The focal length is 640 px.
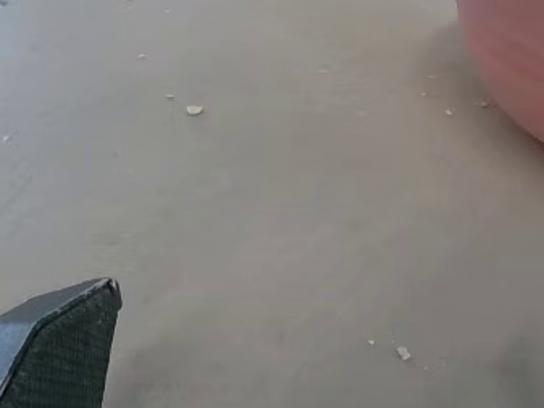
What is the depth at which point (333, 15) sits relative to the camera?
26.3 centimetres

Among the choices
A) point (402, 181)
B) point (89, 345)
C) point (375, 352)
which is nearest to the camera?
point (89, 345)

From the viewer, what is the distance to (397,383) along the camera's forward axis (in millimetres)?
121

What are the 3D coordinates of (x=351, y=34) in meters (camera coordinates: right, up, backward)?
(0.031, 0.065, -0.250)

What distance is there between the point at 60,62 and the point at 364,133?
110mm

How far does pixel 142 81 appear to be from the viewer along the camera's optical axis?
0.712 feet

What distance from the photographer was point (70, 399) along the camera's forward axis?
7.9 cm

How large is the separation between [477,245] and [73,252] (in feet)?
0.315

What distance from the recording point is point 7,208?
0.530 ft

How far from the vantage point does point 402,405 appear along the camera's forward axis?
116 mm

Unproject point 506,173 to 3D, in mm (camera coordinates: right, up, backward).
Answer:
(65, 8, -177)

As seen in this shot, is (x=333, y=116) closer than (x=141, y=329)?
No

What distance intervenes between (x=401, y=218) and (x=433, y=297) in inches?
1.12

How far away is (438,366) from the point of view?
12.3cm

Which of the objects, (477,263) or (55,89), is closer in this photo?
(477,263)

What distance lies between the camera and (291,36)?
0.812 ft

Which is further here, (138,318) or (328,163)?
(328,163)

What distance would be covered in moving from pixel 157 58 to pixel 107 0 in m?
0.060

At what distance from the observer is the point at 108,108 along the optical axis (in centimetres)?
20.2

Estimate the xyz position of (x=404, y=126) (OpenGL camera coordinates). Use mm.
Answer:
(41, 24, -197)

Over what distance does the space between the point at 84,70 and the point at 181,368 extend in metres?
0.134

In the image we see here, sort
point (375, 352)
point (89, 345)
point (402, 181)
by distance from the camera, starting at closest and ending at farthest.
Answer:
point (89, 345)
point (375, 352)
point (402, 181)

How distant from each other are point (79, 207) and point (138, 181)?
1.7cm
